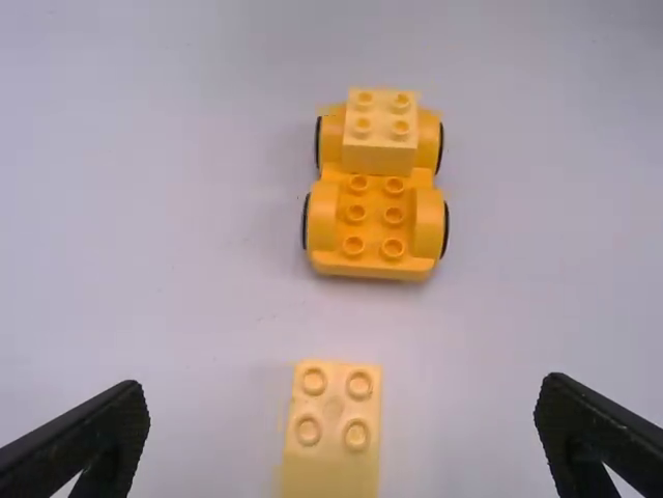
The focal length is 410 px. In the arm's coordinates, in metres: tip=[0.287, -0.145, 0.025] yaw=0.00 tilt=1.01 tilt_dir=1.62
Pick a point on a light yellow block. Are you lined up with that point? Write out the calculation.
Light yellow block: at (333, 431)
Going straight down, the gripper lands at: (352, 427)
Offset right in the picture: about -0.006 m
Offset up in the picture: about 0.000 m
Picture right, in the arm's axes = (cos(yaw), sin(yaw)) = (cos(0.00), sin(0.00)) = (1.000, 0.000)
Picture up, in the arm's axes = (-sin(yaw), cos(yaw)) = (0.000, 1.000)
Move = offset right * picture right + offset up * picture up = -0.006 * (1.000, 0.000) + 0.000 * (0.000, 1.000) = (-0.006, 0.000) m
New position = tip + move = (0.287, -0.145) + (-0.006, 0.000) = (0.281, -0.145) m
Length of the move = sqrt((-0.006)^2 + 0.000^2) = 0.006 m
Lined up (within 0.02 m)? 0.006 < 0.02, so yes
